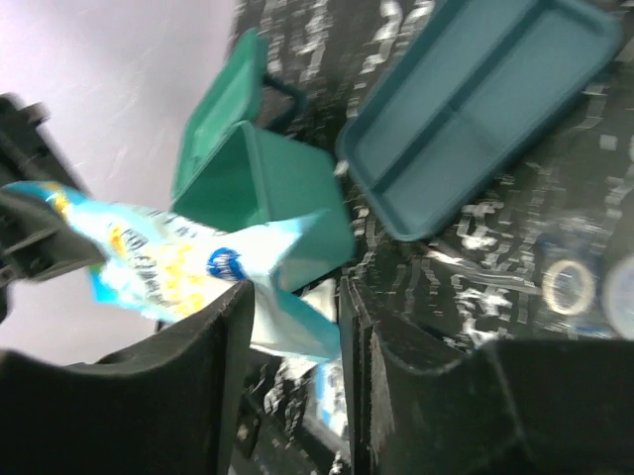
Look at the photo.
Which sits further from the lens, the surface at (x=39, y=134) or the surface at (x=322, y=38)? -> the surface at (x=322, y=38)
Which sits further from the lens, the surface at (x=188, y=328) or the surface at (x=551, y=304)? -> the surface at (x=551, y=304)
Which sits further from the lens, the surface at (x=204, y=248) or the surface at (x=368, y=43)? -> the surface at (x=368, y=43)
